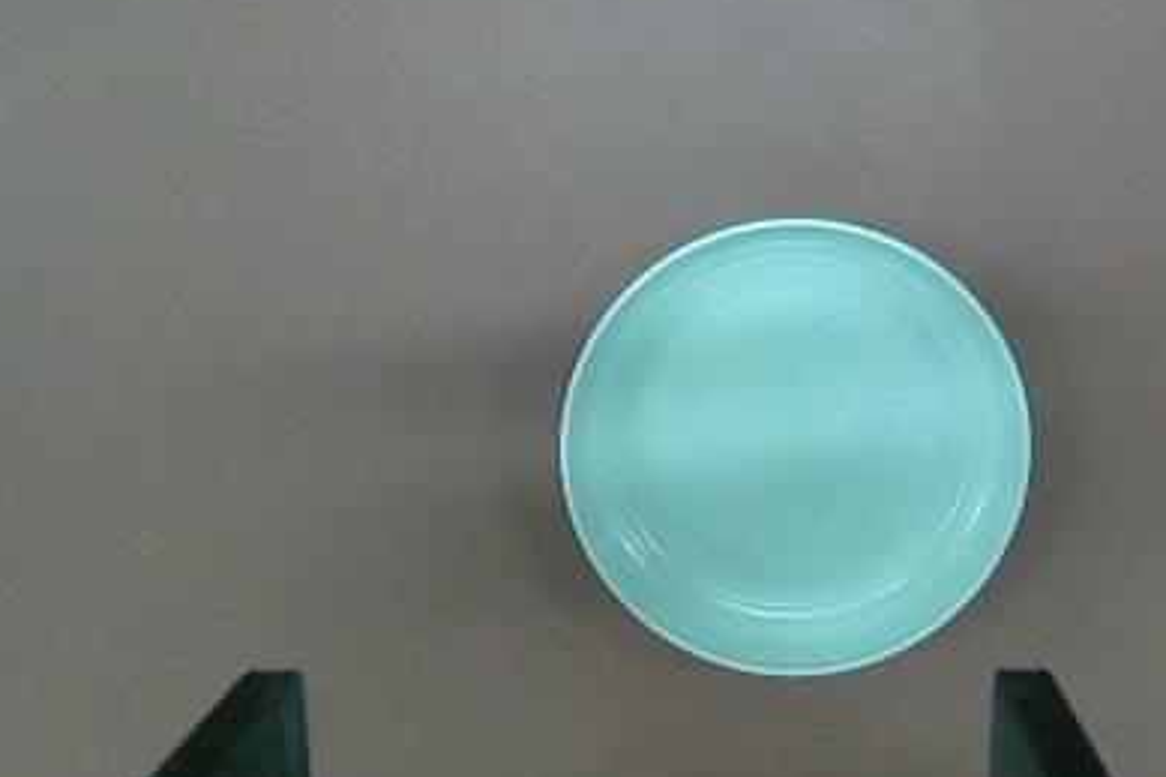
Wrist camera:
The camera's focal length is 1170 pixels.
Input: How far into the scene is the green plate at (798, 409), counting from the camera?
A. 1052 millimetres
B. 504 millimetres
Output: B
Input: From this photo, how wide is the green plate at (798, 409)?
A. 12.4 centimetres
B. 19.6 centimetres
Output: B
